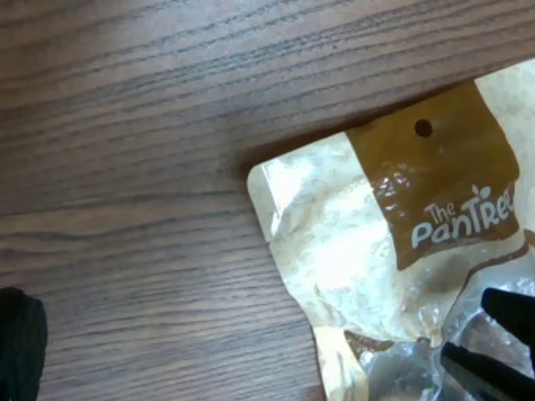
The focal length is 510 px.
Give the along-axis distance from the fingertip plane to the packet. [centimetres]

~8.8 cm

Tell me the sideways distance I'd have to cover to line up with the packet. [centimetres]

4.5 cm to the right

